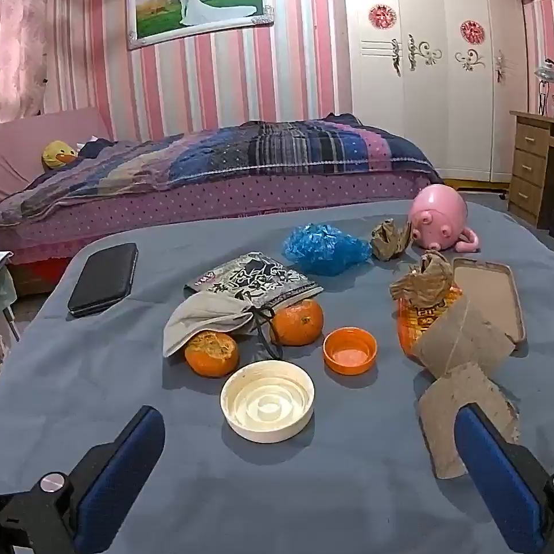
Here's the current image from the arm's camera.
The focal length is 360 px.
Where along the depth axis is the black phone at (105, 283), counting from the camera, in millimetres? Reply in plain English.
Maybe 383 mm.

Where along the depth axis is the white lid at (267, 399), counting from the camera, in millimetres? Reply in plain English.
Maybe 234 mm.

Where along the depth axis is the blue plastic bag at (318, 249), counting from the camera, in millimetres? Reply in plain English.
Maybe 372 mm.

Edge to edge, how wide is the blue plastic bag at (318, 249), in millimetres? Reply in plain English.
It's about 55 mm across.

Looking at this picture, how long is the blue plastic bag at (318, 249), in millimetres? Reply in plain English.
around 102 mm

